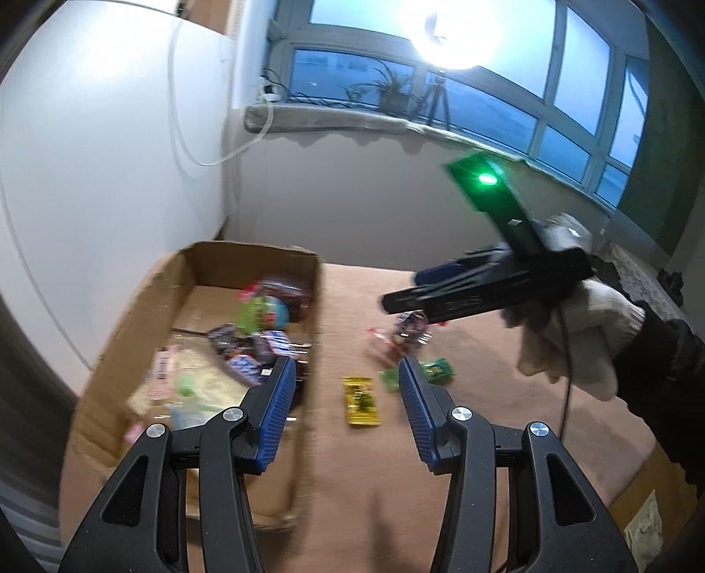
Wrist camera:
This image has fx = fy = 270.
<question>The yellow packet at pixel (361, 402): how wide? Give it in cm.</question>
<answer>Looks like 2.7 cm.</answer>
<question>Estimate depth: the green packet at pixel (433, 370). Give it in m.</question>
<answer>It's 0.265 m away.</answer>
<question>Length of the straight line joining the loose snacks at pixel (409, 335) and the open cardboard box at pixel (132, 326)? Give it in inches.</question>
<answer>roughly 10.8 in</answer>
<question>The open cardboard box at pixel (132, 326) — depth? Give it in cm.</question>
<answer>The open cardboard box at pixel (132, 326) sits about 18.8 cm away.</answer>
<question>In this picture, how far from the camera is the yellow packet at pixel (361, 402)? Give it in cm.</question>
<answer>About 22.7 cm.</answer>
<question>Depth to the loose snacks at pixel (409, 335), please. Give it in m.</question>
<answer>Around 0.277 m.</answer>
